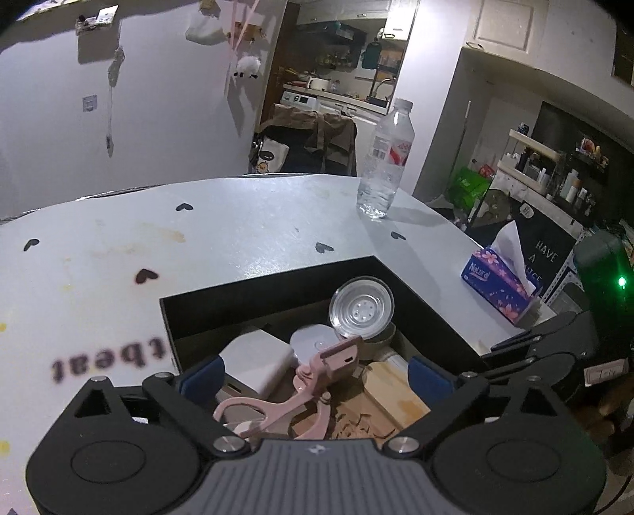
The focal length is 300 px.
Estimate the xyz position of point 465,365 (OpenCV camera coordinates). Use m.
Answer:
(0.122, 0.063, 0.215)

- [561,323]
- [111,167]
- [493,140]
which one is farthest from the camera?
[493,140]

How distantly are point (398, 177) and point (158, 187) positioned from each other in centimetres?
43.2

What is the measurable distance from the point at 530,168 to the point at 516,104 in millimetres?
638

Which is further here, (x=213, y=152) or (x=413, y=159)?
(x=413, y=159)

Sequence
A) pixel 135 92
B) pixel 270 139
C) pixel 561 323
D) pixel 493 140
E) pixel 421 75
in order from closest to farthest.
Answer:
pixel 561 323, pixel 135 92, pixel 270 139, pixel 421 75, pixel 493 140

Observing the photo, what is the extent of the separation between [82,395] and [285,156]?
3.913 feet

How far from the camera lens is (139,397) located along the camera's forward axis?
0.258ft

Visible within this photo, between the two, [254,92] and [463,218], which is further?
[463,218]

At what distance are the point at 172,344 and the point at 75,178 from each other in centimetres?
110.5

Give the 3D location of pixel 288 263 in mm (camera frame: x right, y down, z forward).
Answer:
(-35, -31, 364)

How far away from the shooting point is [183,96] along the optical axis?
0.83 meters

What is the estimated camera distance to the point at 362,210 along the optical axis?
1.786 ft

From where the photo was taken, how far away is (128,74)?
65.6cm

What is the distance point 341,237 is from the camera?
17.58 inches

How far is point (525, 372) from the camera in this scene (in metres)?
0.14

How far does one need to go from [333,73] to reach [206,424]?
358.5 cm

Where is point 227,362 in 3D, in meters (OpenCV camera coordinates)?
(-0.064, 0.053, 0.201)

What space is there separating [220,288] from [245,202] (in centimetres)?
30.5

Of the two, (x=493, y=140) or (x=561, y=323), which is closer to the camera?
(x=561, y=323)

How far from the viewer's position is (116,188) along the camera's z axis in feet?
2.94

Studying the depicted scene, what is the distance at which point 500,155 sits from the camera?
161.0cm

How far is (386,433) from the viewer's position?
0.19 m
